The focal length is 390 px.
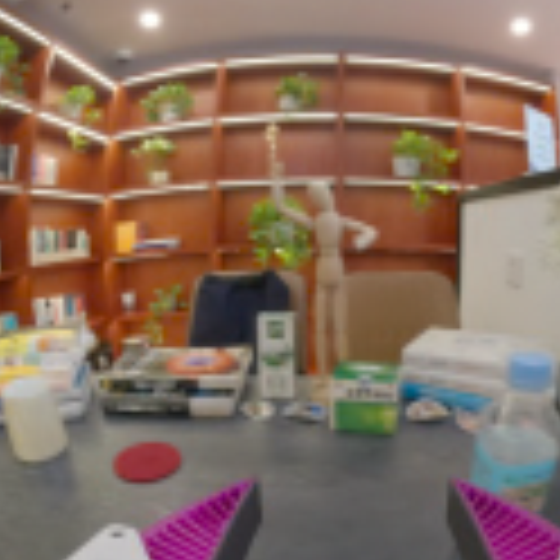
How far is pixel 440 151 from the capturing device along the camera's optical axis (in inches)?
86.96

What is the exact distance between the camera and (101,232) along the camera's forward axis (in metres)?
2.66

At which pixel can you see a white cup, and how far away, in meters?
[33, 417], 0.389 meters

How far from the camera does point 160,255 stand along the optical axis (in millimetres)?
2576

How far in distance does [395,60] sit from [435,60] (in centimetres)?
28.1

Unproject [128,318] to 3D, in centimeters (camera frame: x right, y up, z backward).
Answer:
(-109.8, -24.4, -268.6)

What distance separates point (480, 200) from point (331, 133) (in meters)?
1.49

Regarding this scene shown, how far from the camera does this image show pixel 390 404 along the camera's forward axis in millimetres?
443

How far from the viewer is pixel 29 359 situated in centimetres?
55.1

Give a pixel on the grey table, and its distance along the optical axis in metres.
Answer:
[340,503], 0.323 metres

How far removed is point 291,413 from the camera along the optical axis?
525mm

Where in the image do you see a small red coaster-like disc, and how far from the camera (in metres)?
(146, 462), 0.402 metres

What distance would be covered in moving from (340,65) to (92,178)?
1.89 m

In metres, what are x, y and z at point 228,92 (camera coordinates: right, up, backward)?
(-0.404, 1.298, -2.504)

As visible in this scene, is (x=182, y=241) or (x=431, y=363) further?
(x=182, y=241)

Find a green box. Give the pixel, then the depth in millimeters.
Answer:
(368, 404), 453 millimeters

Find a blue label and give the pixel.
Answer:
[517, 471]

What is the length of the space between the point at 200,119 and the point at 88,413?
2223 mm

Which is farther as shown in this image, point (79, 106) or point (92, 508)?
point (79, 106)

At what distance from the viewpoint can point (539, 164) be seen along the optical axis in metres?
0.86

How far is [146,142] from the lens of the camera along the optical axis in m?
2.42

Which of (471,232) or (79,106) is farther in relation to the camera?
(79,106)
